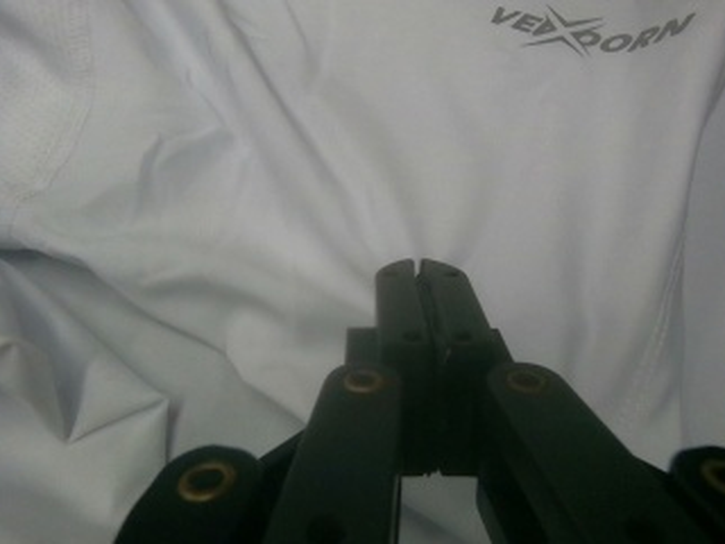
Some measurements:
excess range of the grey logo at (594, 30) relative to the surface at (492, 289) = 39 millimeters
Euclidean the surface at (492, 289)–the surface at (440, 447) = 56 millimeters
viewer distance to the surface at (608, 447) = 57 millimeters
nearer of the surface at (141, 279) and the surface at (424, 363) = The surface at (424, 363)
